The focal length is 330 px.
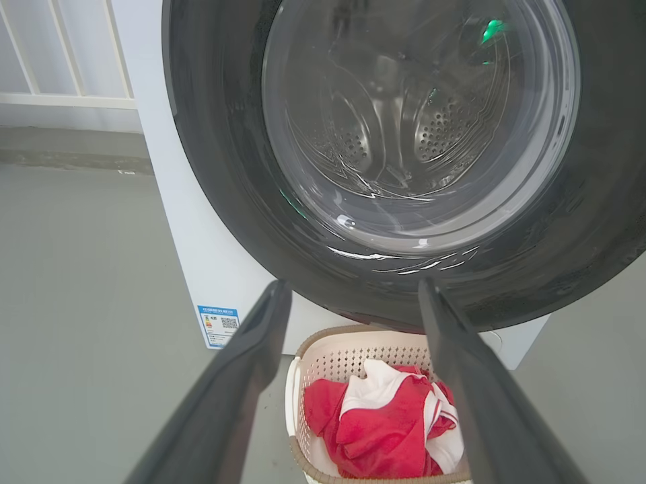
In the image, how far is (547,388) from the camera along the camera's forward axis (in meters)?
0.56

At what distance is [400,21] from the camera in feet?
1.08

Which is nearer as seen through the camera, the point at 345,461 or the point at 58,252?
the point at 345,461

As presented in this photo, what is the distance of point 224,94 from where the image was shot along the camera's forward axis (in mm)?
357

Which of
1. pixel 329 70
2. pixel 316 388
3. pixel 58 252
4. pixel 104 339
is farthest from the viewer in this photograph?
pixel 58 252

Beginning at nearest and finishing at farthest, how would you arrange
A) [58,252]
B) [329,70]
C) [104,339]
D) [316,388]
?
1. [329,70]
2. [316,388]
3. [104,339]
4. [58,252]

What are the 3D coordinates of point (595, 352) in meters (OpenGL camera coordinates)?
(0.562, -0.231, -0.626)

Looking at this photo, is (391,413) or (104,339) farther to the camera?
(104,339)

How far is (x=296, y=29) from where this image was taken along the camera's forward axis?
0.34 meters

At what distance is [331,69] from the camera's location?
0.37 metres

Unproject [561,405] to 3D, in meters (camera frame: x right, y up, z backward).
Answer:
(0.416, -0.288, -0.536)

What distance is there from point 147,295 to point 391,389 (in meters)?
0.59

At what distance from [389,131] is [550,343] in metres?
0.58

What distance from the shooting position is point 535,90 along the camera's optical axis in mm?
328

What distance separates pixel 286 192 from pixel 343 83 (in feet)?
0.48

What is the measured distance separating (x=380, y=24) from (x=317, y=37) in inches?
2.66

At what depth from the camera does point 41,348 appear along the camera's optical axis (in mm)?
661

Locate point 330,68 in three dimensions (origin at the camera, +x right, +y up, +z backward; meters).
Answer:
(0.009, 0.196, -0.369)

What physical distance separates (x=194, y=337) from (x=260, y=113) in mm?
482

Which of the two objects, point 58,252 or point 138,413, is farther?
point 58,252

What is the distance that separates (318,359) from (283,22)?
45.8cm

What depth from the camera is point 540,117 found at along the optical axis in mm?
338

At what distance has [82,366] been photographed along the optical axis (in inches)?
24.75
